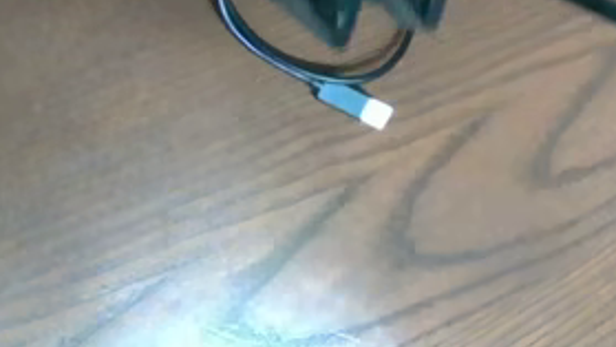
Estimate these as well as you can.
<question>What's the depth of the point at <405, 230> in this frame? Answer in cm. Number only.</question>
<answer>38.8</answer>
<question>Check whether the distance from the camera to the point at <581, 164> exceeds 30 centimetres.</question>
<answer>Yes</answer>
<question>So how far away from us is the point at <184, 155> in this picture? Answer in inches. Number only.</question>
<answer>14.1</answer>
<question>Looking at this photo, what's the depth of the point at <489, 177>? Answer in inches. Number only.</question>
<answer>15.9</answer>
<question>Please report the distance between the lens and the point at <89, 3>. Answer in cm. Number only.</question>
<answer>34.6</answer>
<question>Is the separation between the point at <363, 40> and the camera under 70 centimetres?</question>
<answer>Yes</answer>
